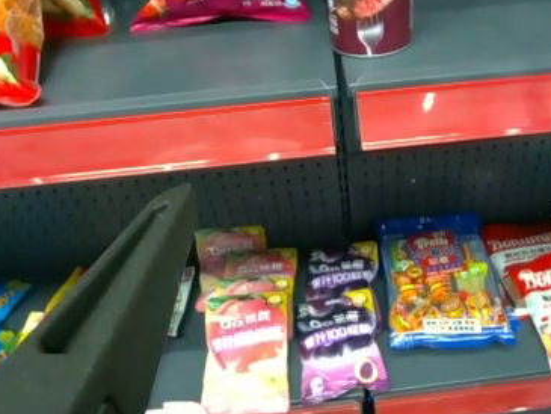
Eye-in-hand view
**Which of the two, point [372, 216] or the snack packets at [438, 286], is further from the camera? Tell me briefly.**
Farther: point [372, 216]

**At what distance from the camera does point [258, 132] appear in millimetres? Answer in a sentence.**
It's roughly 343 mm from the lens.

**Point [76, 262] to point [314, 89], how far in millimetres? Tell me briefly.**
Close to 648 mm.

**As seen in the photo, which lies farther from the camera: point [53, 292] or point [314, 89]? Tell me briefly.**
Looks like point [53, 292].

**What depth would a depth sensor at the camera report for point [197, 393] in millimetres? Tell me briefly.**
Roughly 640 mm.

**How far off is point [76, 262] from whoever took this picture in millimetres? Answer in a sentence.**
It's roughly 854 mm from the lens.

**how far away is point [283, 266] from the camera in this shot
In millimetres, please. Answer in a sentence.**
The depth is 757 mm.

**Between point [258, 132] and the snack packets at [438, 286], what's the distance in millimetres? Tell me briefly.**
Just about 424 mm.

